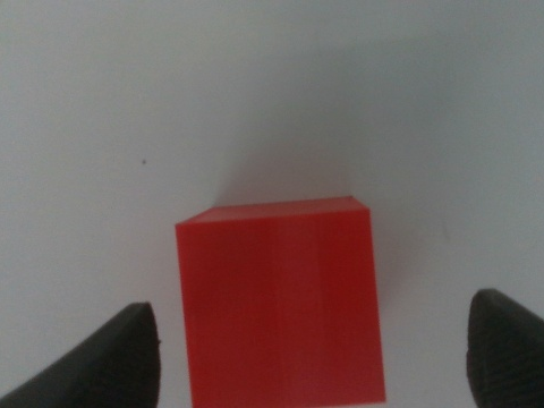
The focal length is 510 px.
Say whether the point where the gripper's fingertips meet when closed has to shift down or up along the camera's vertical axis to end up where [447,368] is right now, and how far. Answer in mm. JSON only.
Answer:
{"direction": "down", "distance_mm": 28}

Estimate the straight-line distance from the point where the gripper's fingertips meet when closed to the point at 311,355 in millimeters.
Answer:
18

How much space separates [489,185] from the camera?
0.177 meters

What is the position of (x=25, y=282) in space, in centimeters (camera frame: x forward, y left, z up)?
(18.5, 8.6, -2.8)

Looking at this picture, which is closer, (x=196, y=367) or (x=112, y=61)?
(x=196, y=367)

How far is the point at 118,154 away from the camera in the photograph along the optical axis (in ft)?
0.595

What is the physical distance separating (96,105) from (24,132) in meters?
0.026

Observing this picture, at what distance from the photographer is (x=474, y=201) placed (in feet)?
0.583

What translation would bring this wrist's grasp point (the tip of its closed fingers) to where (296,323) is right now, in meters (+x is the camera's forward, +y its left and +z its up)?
(0.015, 0.004, 0.000)

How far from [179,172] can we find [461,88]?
0.337 ft

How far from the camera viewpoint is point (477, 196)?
0.178 metres

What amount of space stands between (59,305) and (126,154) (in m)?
0.058

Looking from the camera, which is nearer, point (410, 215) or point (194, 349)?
point (194, 349)

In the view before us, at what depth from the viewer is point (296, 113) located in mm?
179

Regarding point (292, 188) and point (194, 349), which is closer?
point (194, 349)

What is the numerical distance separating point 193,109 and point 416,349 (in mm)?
115

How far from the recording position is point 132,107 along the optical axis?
18.0 centimetres

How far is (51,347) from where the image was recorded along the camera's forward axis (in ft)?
0.614

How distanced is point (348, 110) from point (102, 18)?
0.090 metres

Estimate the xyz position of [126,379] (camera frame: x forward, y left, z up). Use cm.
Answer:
(10.1, 2.8, -3.4)

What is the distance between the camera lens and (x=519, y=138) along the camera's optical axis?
6.92 inches

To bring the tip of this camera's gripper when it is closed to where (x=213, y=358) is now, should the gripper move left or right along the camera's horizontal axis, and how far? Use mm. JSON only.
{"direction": "left", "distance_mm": 26}

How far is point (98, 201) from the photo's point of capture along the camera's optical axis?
0.183 metres

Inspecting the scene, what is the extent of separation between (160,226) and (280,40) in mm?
77

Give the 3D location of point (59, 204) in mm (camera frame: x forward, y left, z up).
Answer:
(183, 73, 0)
